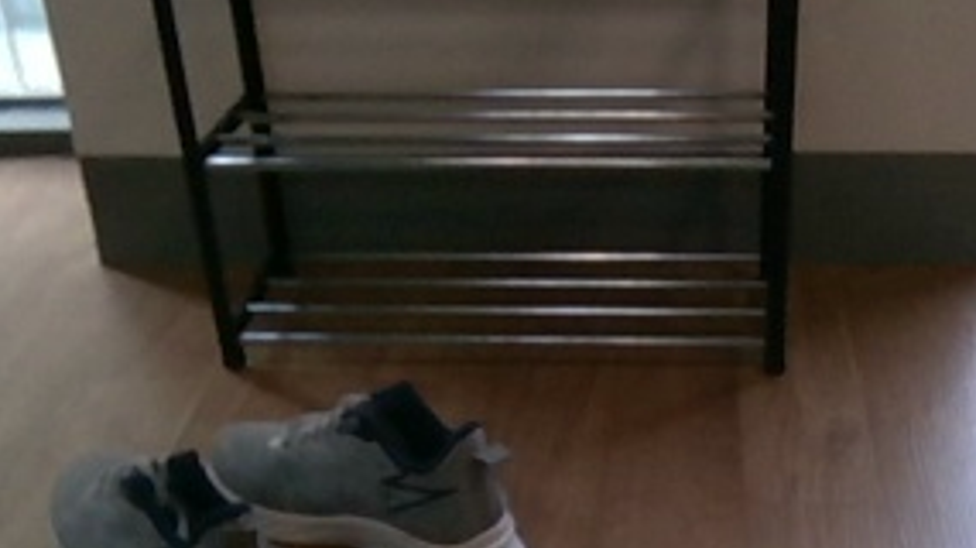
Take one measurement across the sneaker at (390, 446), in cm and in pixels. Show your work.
Actual span: about 12.0 cm
Edges: (353, 546), (412, 389)
Span in pixels = sqrt((412 - 353)^2 + (546 - 389)^2) = 168 px
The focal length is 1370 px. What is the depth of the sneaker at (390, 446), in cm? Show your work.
Depth = focal length * actual span / span in pixels = 1370 * 12.0 / 168 = 97.9 cm
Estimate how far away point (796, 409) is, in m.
1.196
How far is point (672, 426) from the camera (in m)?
1.171
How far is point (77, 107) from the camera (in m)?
1.349
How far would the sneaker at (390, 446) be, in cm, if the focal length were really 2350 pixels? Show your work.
Depth = focal length * actual span / span in pixels = 2350 * 12.0 / 168 = 167.9 cm
